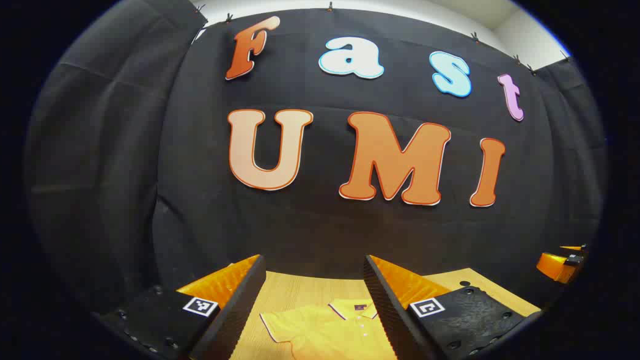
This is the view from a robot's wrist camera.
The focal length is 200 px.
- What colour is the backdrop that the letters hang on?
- Black
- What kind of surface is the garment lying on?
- A light wooden table
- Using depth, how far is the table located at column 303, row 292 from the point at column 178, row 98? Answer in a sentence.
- Measured in 3D, the distance from the table located at column 303, row 292 to the point at column 178, row 98 is 980 mm.
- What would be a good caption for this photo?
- A gripper reaches toward a folded-collar garment on a table, with big decorative letters hanging behind.
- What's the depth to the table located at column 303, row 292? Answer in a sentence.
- By my estimate, the table located at column 303, row 292 is 582 mm from the camera.
